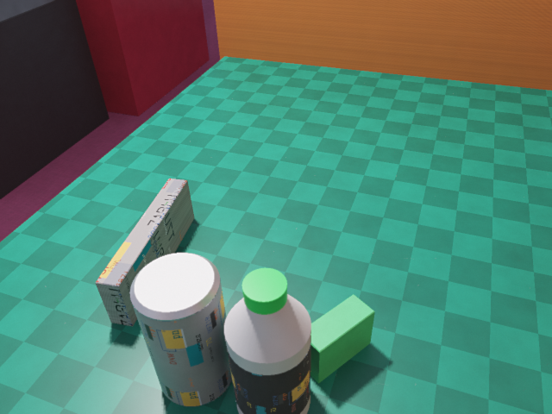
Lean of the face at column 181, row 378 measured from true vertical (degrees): 0
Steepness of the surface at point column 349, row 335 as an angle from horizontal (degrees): 89
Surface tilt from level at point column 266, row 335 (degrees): 57
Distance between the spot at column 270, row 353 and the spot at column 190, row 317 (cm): 6
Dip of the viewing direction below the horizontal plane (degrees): 38
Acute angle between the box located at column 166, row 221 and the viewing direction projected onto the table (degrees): 15
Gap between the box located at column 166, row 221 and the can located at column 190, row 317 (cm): 6
